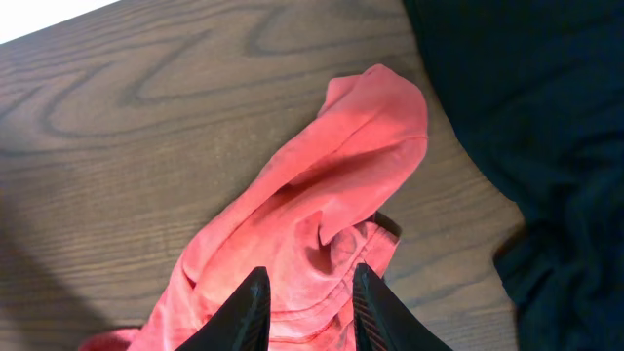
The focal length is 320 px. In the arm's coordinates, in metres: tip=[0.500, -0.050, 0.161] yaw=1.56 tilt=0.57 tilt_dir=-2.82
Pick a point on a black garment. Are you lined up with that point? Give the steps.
Black garment: at (523, 57)
Spot straight below the gripper: (350, 241)
Gap right in the picture ~ 0.130 m
Gap up in the picture ~ 0.140 m
Picture right, in the arm's axes = (cos(yaw), sin(yaw)) = (cos(1.56), sin(1.56)) = (0.011, 1.000)
Picture up, in the arm's axes = (-sin(yaw), cos(yaw)) = (-1.000, 0.011)
Move = gap right * picture right + gap up * picture up = 0.130 * (0.011, 1.000) + 0.140 * (-1.000, 0.011) = (-0.139, 0.132) m
Goal = tip + move = (0.500, -0.050) + (-0.139, 0.132) = (0.361, 0.082) m
Length of the move = sqrt((-0.139)**2 + 0.132**2) = 0.192 m
Lined up (within 0.02 m)? 0.192 >= 0.02, so no
